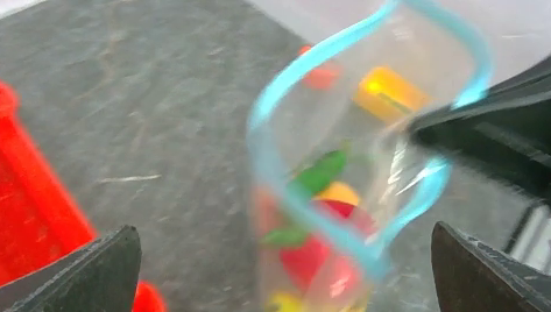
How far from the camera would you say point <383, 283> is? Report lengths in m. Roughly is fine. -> Somewhere near 0.56 m.
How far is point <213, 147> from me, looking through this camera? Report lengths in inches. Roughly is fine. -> I'd estimate 25 in.
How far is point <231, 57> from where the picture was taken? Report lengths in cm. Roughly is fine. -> Depth: 74 cm.
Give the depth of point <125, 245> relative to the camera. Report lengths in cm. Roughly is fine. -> Approximately 13 cm.
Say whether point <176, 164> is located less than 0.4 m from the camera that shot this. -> no
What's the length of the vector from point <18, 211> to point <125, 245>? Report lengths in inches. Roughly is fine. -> That's roughly 10 in.
